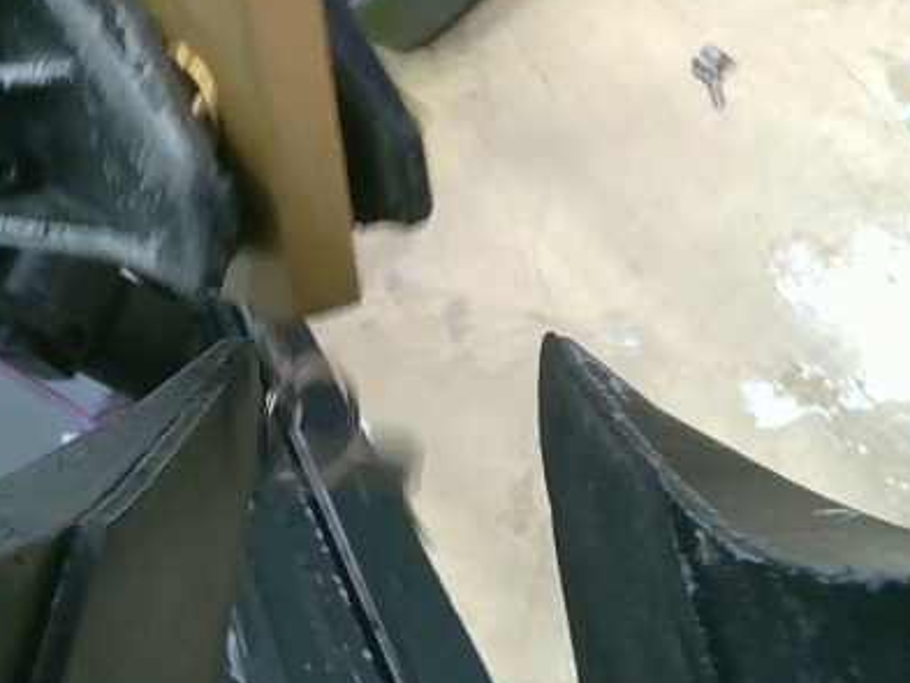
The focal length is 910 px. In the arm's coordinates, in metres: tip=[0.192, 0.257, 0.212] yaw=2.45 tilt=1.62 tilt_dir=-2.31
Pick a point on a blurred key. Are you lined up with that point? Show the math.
Blurred key: pixel (341, 452)
Where the gripper would land if lowered straight down: (394, 355)
Error right in the image: about -0.196 m
Error up in the image: about 0.143 m, ignoring height (the point only appears below the landing spot because of the viewpoint)
Image right, in the arm's axes = (cos(yaw), sin(yaw)) = (cos(2.45), sin(2.45)) = (-0.770, 0.638)
Image up, in the arm's axes = (-sin(yaw), cos(yaw)) = (-0.638, -0.770)
Move = error right * image right + error up * image up = -0.196 * (-0.770, 0.638) + 0.143 * (-0.638, -0.770) = (0.060, -0.235) m
Goal = tip + move = (0.192, 0.257) + (0.060, -0.235) = (0.252, 0.022) m
Distance to move = sqrt(0.060^2 + (-0.235)^2) = 0.243 m
Lined up (within 0.02 m)? 0.243 >= 0.02, so no
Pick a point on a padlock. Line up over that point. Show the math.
Padlock: pixel (258, 70)
Where the gripper would land if lowered straight down: (394, 355)
Error right in the image: about 0.032 m, ignoring height (the point only appears left of the landing spot because of the viewpoint)
Error up in the image: about -0.014 m, ignoring height (the point only appears above the landing spot because of the viewpoint)
Image right, in the arm's axes = (cos(yaw), sin(yaw)) = (cos(2.45), sin(2.45)) = (-0.770, 0.638)
Image up, in the arm's axes = (-sin(yaw), cos(yaw)) = (-0.638, -0.770)
Move = error right * image right + error up * image up = 0.032 * (-0.770, 0.638) + (-0.014) * (-0.638, -0.770) = (-0.016, 0.031) m
Goal = tip + move = (0.192, 0.257) + (-0.016, 0.031) = (0.176, 0.288) m
Distance to move = sqrt((-0.016)^2 + 0.031^2) = 0.035 m
Lined up to begin with (within 0.02 m)? 0.035 >= 0.02, so no
